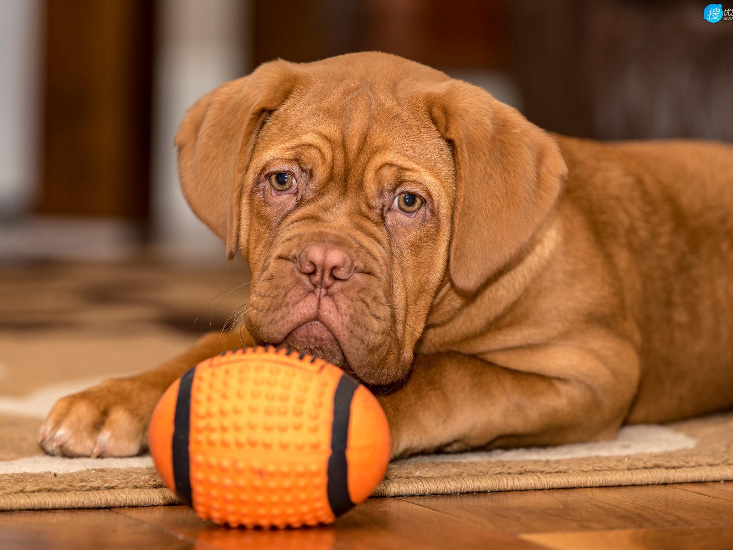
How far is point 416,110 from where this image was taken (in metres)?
2.83

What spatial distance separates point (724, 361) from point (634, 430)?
0.45m

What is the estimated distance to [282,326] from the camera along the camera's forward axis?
2511 mm

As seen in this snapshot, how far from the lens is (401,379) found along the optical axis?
2.71 meters

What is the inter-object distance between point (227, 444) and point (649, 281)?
1790 mm

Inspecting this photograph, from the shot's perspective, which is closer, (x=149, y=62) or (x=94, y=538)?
(x=94, y=538)

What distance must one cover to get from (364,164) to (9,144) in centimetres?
1071

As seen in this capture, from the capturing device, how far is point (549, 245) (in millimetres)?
2990

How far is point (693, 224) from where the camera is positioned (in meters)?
3.49

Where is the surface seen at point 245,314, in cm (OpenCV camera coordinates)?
(-30, 10, 261)

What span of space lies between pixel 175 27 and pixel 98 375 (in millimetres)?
10684

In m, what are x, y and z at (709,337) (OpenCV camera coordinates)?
(1.09, 0.20, 3.42)

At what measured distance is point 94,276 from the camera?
318 inches

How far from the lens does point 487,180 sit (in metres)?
2.71

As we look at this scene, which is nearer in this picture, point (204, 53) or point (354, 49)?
point (354, 49)

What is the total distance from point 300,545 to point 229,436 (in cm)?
23

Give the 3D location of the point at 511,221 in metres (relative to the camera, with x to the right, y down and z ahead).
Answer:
(0.37, -0.13, 2.69)

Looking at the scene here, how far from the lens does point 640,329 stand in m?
3.19

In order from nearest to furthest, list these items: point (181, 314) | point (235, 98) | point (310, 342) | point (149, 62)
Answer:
point (310, 342)
point (235, 98)
point (181, 314)
point (149, 62)

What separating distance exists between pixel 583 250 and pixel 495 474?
0.87m

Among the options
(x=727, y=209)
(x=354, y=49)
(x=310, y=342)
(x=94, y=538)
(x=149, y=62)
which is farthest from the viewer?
(x=149, y=62)

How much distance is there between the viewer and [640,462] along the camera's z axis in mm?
2592
